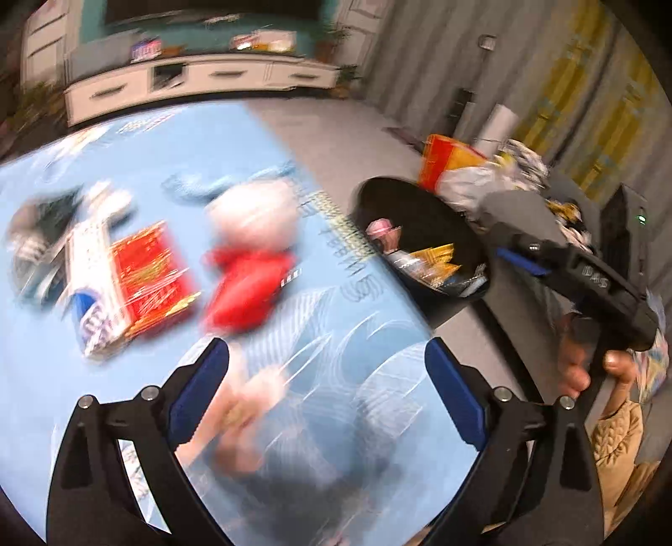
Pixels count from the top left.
Pixel [284, 92] sits 1663 millimetres from the camera.
Pixel [292, 209] sits 195 millimetres from the camera.
Pixel [213, 217] sits 175 millimetres from the camera.
Pixel [473, 208] sits 882 millimetres from the camera.
Pixel [301, 329] sits 195 millimetres from the camera.
